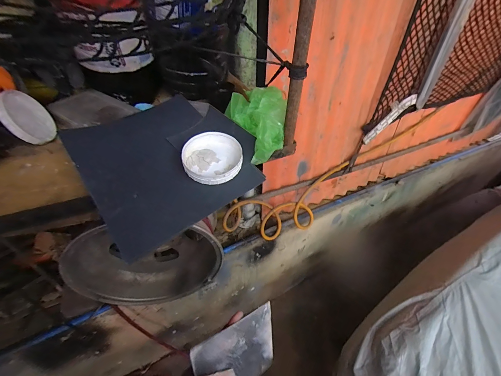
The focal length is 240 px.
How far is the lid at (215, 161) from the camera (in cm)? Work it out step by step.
Endpoints: (181, 157), (242, 157)
True span ~ 10.2 cm
Span in the image = 242 - 181 = 61 px
Distance from the camera = focal length * true span / span in the image = 240 * 10.2 / 61 = 40.1 cm
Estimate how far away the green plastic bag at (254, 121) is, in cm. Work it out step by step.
Endpoints: (256, 87), (256, 165)
True span ~ 14.1 cm
Span in the image = 165 - 87 = 78 px
Distance from the camera = focal length * true span / span in the image = 240 * 14.1 / 78 = 43.4 cm
